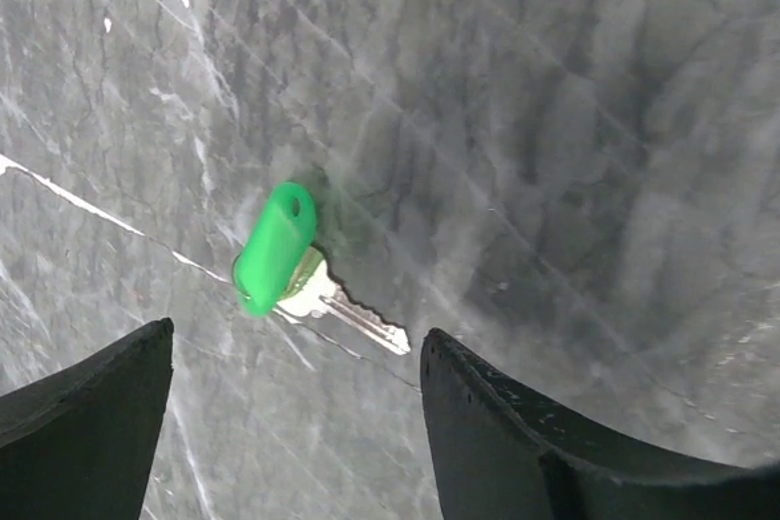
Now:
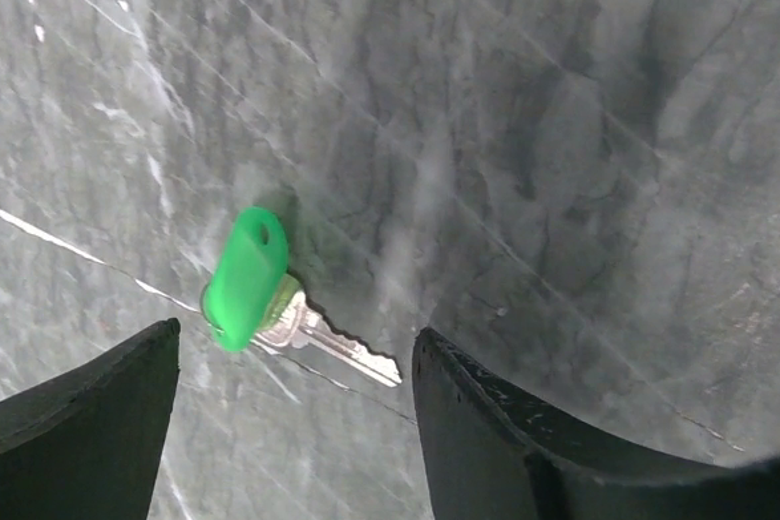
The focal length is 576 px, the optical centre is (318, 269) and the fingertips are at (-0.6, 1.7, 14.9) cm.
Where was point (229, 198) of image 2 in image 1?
[265, 177]
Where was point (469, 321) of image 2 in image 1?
[474, 294]
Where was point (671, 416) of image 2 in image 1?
[651, 386]
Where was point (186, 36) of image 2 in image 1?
[239, 31]
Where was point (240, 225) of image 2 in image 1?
[274, 200]
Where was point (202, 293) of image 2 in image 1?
[233, 264]
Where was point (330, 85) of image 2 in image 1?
[363, 78]
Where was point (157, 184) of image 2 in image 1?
[200, 162]
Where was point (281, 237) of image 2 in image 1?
[311, 210]
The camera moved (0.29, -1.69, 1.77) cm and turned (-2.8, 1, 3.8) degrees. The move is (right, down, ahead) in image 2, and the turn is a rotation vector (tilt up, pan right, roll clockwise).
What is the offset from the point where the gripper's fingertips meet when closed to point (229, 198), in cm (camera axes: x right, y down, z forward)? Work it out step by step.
Match in image 1: (265, 177)
Lens distortion: small
With the camera's turn undone = (265, 177) rotated by (2.8, -1, -3.8) degrees = (247, 152)
Shift in y = 152 - 198 = -46 px
Pixels from centre = 152 - 269 = -117 px
Depth = (focal length * move down - pixels from centre * move ahead) / shift = (576 * (-1.69) - (-117) * 1.77) / (-46) = (-973.44 - (-207.09)) / (-46) = -766.35 / (-46) = 16.7 cm
Right of the camera = (x - centre x) * depth / focal length = (229 - 318) * 16.7 / 576 = -2.6 cm
Down from the camera = (y - centre y) * depth / focal length = (198 - 269) * 16.7 / 576 = -2.1 cm
From the fingertips = (right, down, depth) - fingertips = (-2.6, -2.1, 16.7) - (-0.6, 1.7, 14.9) = (-2.0, -3.8, 1.8) cm
Would the fingertips close on that exact spot? no
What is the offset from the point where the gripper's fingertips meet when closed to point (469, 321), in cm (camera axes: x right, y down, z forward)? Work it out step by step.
Match in image 1: (474, 294)
Lens distortion: small
With the camera's turn undone = (474, 294) rotated by (2.8, -1, -3.8) degrees = (464, 256)
Shift in y = 256 - 321 = -65 px
Pixels from centre = 256 - 269 = -13 px
Depth = (focal length * move down - pixels from centre * move ahead) / shift = (576 * (-1.69) - (-13) * 1.77) / (-65) = (-973.44 - (-23.01)) / (-65) = -950.43 / (-65) = 14.6 cm
Right of the camera = (x - centre x) * depth / focal length = (469 - 318) * 14.6 / 576 = 3.8 cm
Down from the camera = (y - centre y) * depth / focal length = (321 - 269) * 14.6 / 576 = 1.3 cm
From the fingertips = (right, down, depth) - fingertips = (3.8, 1.3, 14.6) - (-0.6, 1.7, 14.9) = (4.4, -0.4, -0.3) cm
Would the fingertips close on that exact spot? maybe
